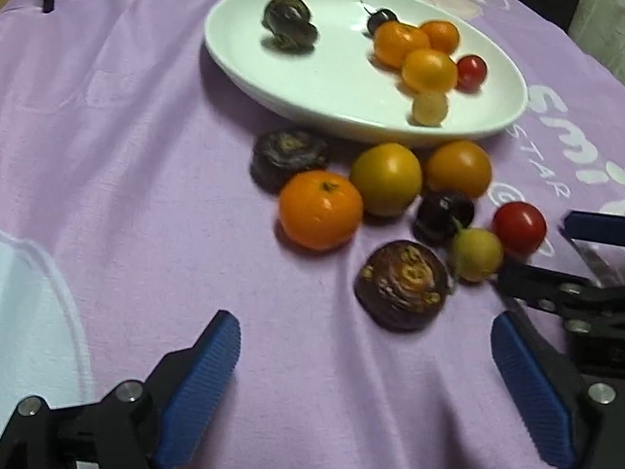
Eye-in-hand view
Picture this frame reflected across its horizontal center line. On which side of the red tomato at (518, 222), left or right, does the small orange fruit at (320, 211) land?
left
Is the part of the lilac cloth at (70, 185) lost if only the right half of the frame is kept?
yes
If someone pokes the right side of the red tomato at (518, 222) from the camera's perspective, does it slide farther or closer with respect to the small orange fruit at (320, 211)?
closer
